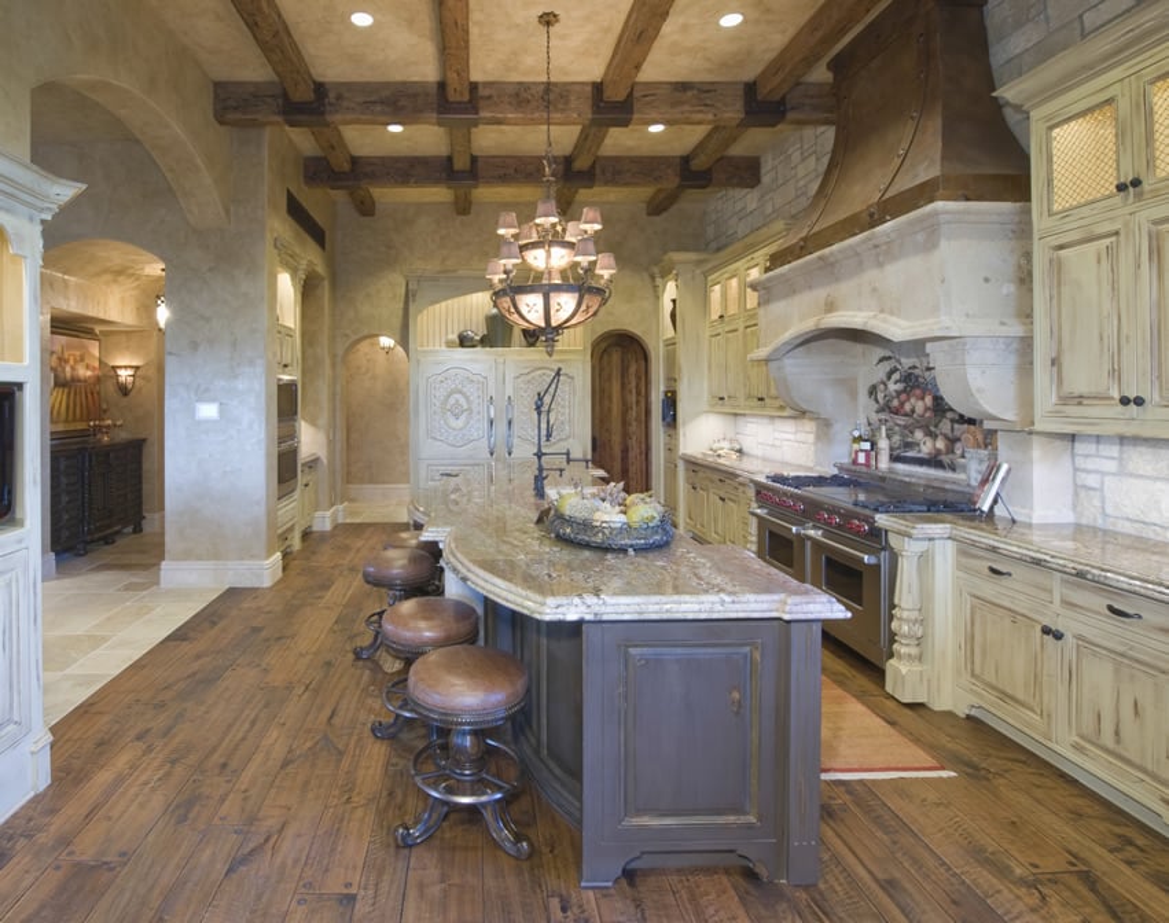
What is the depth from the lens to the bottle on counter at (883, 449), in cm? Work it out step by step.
Edges: (883, 422), (883, 471)
True size across the view ≈ 31.7 cm
Apparent size = 471 − 422 = 49 px
Focal length ≈ 750 px
Distance from the camera = focal length × true size ÷ apparent size = 750 × 31.7 ÷ 49 = 485.2 cm
